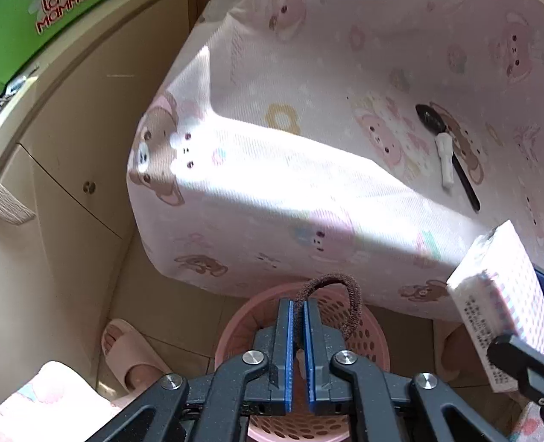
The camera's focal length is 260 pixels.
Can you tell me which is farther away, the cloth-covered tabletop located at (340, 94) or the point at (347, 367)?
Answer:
the cloth-covered tabletop located at (340, 94)
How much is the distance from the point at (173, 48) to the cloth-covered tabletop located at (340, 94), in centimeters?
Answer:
43.5 centimeters
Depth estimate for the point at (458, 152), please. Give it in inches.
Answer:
7.7 inches
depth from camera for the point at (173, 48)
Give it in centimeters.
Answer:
43.3 centimeters
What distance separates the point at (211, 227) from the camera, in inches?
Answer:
7.5 inches
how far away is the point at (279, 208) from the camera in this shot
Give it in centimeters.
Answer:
15.3 centimeters
